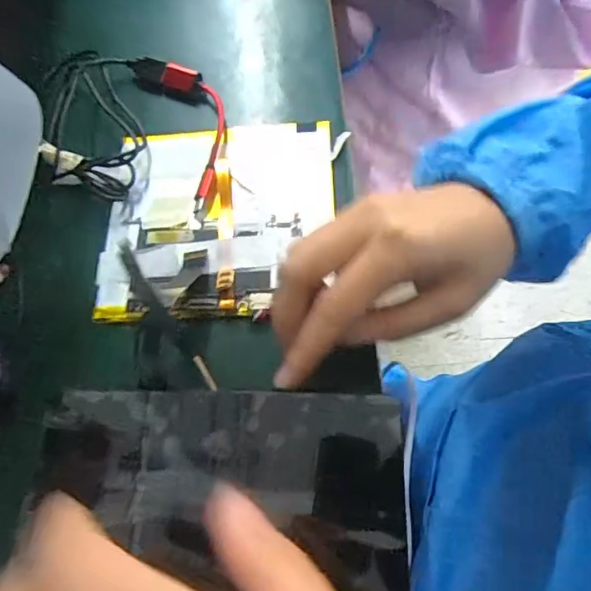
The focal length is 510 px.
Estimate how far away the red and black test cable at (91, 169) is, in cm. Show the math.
Opposite edges: (46, 136), (228, 136)
True size ≈ 11.4 cm
Apparent size = 228 - 46 = 182 px
Distance = focal length · true size / apparent size = 510 · 11.4 / 182 = 31.9 cm
